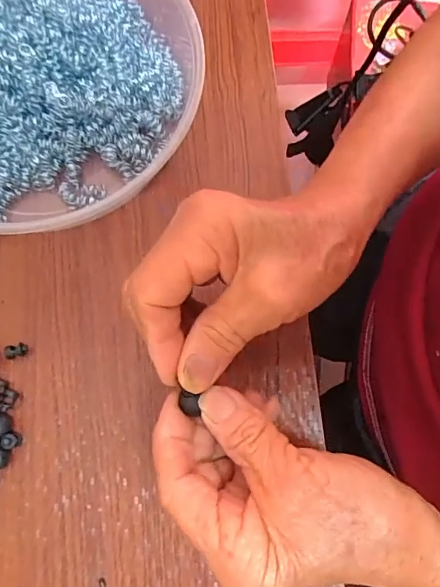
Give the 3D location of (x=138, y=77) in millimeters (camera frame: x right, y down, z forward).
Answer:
(-55, -145, 291)

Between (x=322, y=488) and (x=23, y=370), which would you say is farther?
(x=23, y=370)

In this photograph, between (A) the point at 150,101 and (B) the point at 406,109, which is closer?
(B) the point at 406,109

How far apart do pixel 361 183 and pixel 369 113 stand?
0.060 m

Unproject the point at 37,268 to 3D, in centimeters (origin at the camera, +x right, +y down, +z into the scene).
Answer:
(-11.9, -1.7, 28.4)

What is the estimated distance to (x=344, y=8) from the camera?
3.630ft

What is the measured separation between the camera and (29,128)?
11.16 inches

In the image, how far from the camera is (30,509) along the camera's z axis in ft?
0.832

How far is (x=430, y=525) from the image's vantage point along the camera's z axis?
169mm

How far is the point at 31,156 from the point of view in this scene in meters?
0.288

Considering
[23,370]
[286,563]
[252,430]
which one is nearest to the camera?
[286,563]

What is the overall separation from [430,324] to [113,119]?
244 mm

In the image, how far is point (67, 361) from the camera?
0.893 feet

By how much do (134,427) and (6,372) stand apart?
87 millimetres

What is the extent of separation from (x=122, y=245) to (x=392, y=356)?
20.4cm

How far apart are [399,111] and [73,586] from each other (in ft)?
1.025

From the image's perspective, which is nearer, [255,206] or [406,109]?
[255,206]

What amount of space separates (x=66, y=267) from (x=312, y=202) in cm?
17.2

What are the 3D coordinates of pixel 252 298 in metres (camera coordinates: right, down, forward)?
(0.013, 0.002, 0.170)

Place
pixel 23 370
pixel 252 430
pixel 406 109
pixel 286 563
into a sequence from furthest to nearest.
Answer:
pixel 23 370 > pixel 406 109 > pixel 252 430 > pixel 286 563

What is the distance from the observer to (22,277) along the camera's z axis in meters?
0.283

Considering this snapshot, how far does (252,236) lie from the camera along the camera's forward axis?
16.6 centimetres

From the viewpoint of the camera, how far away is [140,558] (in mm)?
242
